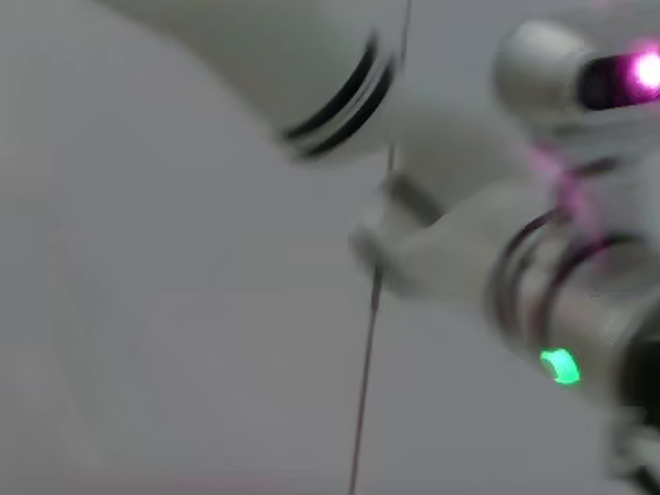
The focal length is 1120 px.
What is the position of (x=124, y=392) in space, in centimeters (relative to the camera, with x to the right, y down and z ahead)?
(-15.4, 10.9, 83.3)

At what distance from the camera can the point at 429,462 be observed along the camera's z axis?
86.3 cm

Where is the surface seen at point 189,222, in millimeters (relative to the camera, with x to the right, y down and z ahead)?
(-103, -18, 821)

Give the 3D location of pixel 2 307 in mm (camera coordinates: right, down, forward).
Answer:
(-240, 44, 816)

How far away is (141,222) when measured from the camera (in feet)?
2.68

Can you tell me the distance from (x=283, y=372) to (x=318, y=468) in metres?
0.08

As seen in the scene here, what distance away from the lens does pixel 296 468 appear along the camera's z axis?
2.800ft

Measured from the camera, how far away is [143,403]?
2.740ft

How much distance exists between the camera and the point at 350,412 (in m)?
0.85

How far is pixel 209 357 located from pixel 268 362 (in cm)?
4.5

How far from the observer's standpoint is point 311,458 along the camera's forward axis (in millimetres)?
854

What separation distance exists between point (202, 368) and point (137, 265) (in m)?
0.09

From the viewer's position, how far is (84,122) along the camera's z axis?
80.6 centimetres

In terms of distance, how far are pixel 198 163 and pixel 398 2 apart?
0.18 meters

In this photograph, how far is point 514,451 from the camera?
86.8cm

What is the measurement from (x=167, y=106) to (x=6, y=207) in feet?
0.45

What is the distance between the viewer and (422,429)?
0.86 meters

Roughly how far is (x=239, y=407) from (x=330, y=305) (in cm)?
10.4
